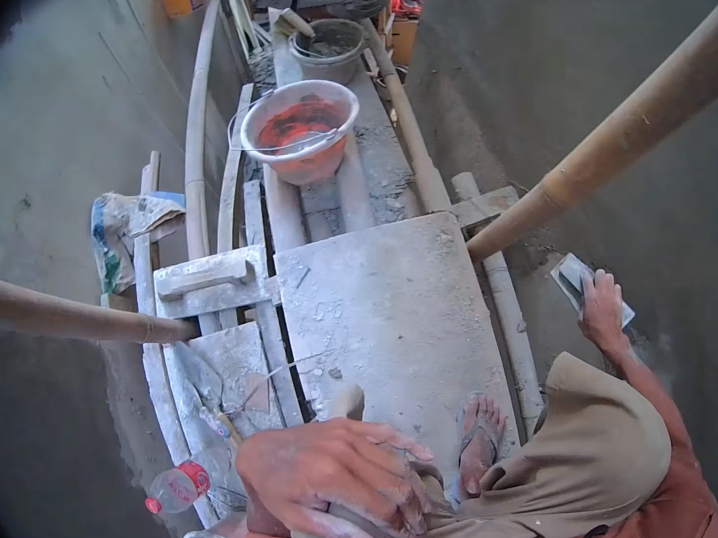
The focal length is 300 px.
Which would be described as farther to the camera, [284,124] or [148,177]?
[148,177]

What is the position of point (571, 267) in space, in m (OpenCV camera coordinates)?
(0.436, -0.005, 0.513)

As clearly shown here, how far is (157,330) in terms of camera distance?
1.843ft

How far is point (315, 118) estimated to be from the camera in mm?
667

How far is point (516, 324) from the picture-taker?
0.714 m

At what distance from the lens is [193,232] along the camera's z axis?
782 millimetres

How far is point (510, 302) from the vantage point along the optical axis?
72.8cm

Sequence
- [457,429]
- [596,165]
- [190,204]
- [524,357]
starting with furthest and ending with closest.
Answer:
1. [190,204]
2. [524,357]
3. [457,429]
4. [596,165]

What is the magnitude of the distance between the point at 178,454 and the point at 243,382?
1.075ft

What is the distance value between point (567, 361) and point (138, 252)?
994 mm

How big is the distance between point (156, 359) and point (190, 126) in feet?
2.460

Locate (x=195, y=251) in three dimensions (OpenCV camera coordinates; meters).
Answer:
(-0.470, -0.051, 0.777)

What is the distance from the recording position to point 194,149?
833 millimetres

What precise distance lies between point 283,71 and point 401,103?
427 mm

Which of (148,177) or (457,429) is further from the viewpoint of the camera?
(148,177)

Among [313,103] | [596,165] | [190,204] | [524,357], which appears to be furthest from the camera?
[190,204]

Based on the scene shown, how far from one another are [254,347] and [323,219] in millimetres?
373

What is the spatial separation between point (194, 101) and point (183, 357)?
0.868 m

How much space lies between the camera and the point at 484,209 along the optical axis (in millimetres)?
726

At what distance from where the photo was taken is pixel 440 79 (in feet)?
3.415

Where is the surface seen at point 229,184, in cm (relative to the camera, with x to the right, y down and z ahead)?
(-39.3, -25.3, 82.9)

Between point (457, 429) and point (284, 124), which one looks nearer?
point (457, 429)

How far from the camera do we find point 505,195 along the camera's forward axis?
0.737 m
